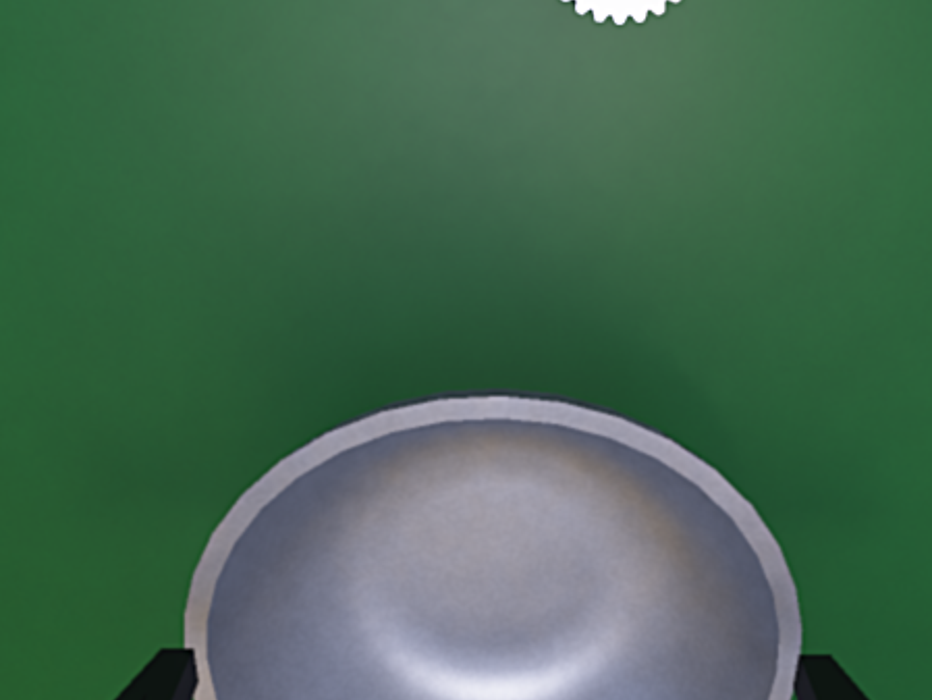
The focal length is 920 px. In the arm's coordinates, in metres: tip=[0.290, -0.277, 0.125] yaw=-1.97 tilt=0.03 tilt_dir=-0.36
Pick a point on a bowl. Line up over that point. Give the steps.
Bowl: pixel (492, 595)
Spot straight below the gripper: (499, 540)
Offset right in the picture ≈ -0.001 m
Offset up in the picture ≈ -0.010 m
Picture right, in the arm's axes = (cos(yaw), sin(yaw)) = (cos(-1.97), sin(-1.97)) = (-0.389, -0.921)
Picture up, in the arm's axes = (-sin(yaw), cos(yaw)) = (0.921, -0.389)
Move = offset right × picture right + offset up × picture up = -0.001 × (-0.389, -0.921) + (-0.010) × (0.921, -0.389) = (-0.009, 0.005) m
Goal = tip + move = (0.290, -0.277) + (-0.009, 0.005) = (0.281, -0.272) m
Length of the move = √((-0.009)² + 0.005²) = 0.010 m
Lined up before the move (within 0.02 m)? 0.010 < 0.02, so yes
